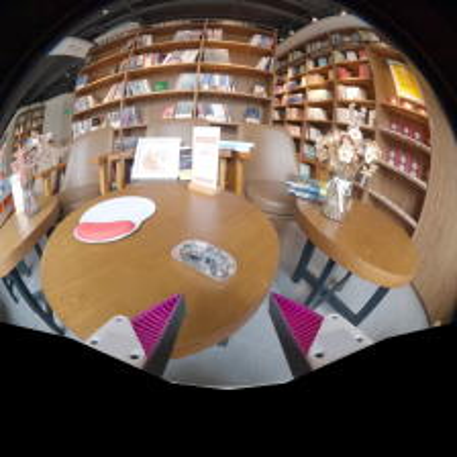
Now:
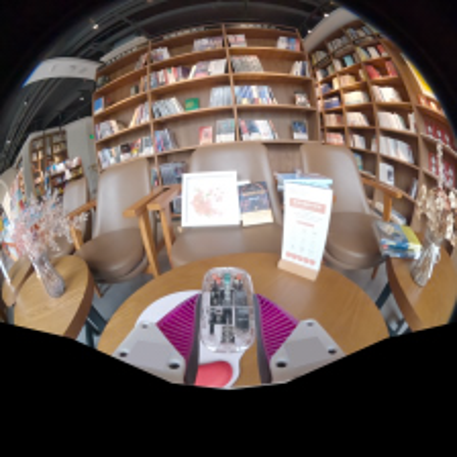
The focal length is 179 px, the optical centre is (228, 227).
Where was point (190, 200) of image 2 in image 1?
[141, 159]
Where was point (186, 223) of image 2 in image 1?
[135, 175]
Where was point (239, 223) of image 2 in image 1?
[177, 177]
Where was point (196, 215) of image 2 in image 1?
[144, 170]
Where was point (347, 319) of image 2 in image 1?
[232, 215]
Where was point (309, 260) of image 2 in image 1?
[208, 180]
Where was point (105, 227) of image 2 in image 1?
[71, 183]
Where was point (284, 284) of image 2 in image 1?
[189, 195]
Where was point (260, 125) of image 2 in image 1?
[215, 108]
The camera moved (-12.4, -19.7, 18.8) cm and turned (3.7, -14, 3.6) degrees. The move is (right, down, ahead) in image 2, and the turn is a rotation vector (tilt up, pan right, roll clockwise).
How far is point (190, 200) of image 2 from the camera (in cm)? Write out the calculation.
Same point in image 1: (141, 159)
Lens distortion: too large to triangulate
Depth by eye ≈ 93.9 cm
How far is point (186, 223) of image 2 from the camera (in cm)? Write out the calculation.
Same point in image 1: (135, 175)
Lens distortion: too large to triangulate
Depth by eye ≈ 91.3 cm
